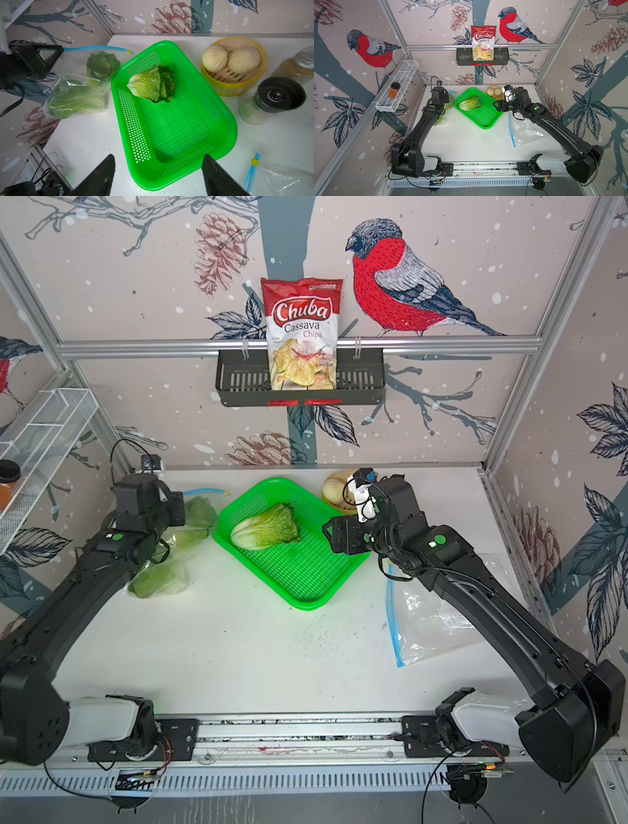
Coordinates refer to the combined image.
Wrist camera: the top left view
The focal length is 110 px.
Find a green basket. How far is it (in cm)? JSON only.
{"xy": [153, 185], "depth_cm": 23.7}
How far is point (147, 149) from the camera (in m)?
0.342
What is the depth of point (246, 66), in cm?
30.3
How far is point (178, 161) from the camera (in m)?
0.299
